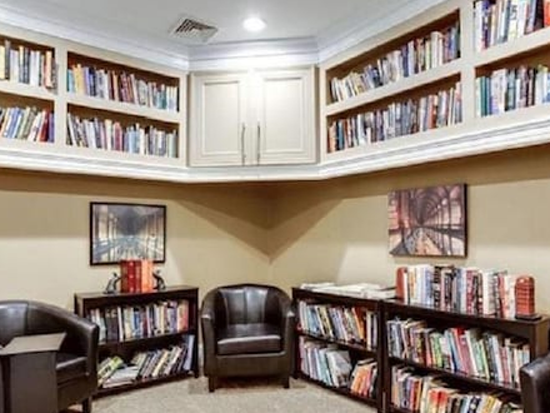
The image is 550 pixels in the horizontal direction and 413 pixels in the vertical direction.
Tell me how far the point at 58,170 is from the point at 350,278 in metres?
2.58

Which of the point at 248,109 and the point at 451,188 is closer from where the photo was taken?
the point at 451,188

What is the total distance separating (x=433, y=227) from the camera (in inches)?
133

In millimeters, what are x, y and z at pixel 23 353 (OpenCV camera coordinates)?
(-1407, 823, 2574)

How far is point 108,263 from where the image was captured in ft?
13.5

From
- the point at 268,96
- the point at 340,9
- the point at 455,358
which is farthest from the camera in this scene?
the point at 268,96

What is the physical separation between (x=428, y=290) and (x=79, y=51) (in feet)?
10.3

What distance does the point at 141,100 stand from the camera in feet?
13.2

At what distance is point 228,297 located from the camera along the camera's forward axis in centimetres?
427

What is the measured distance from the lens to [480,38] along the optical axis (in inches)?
110

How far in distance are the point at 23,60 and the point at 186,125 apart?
4.31ft

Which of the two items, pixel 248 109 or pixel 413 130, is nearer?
pixel 413 130

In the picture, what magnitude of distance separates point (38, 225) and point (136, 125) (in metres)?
1.16

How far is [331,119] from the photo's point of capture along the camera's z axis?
3947 mm

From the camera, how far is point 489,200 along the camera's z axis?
3088mm

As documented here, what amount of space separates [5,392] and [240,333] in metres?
1.74

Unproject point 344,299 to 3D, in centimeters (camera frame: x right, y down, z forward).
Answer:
(56, 75, 363)

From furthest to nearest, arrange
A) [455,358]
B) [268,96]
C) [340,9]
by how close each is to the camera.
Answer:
[268,96] > [340,9] > [455,358]

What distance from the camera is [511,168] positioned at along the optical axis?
296 centimetres

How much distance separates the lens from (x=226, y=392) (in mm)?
3685

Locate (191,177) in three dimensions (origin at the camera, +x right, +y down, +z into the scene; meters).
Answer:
(-0.74, -0.26, 4.14)

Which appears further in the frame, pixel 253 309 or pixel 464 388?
pixel 253 309

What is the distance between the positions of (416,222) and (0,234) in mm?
3212
